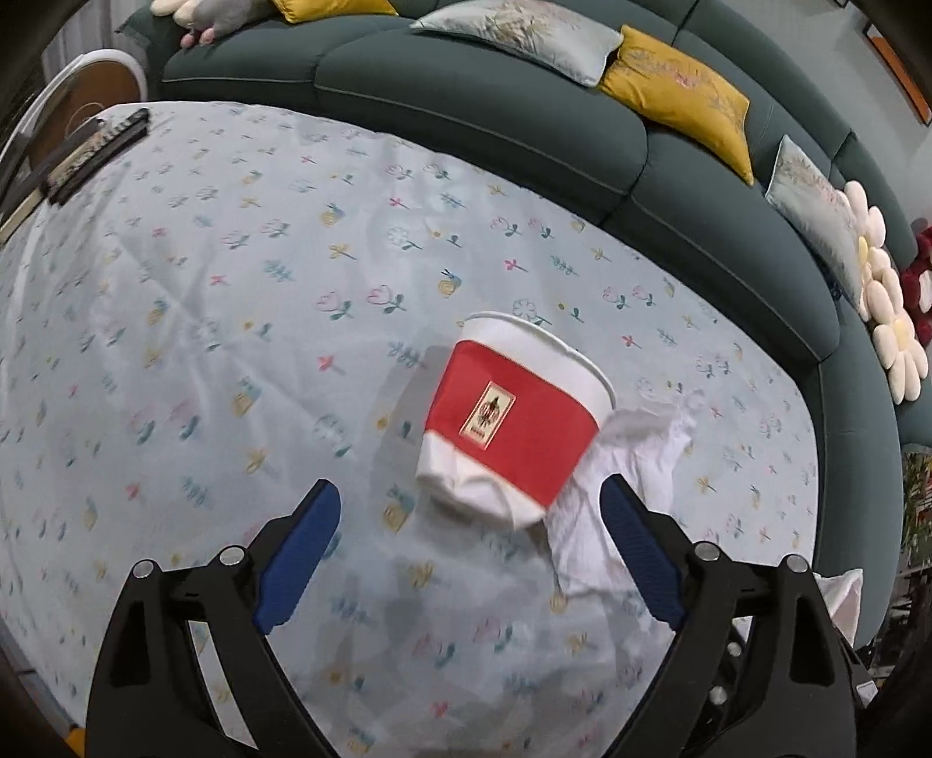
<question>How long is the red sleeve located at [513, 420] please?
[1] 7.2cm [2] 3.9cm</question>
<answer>1</answer>
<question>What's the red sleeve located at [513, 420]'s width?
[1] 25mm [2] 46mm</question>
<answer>2</answer>
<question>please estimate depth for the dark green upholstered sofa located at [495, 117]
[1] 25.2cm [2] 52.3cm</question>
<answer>2</answer>
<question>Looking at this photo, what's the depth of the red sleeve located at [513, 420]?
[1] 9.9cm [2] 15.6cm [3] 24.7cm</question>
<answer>2</answer>
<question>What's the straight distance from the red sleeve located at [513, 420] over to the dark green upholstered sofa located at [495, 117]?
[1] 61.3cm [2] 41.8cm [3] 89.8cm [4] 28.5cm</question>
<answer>1</answer>
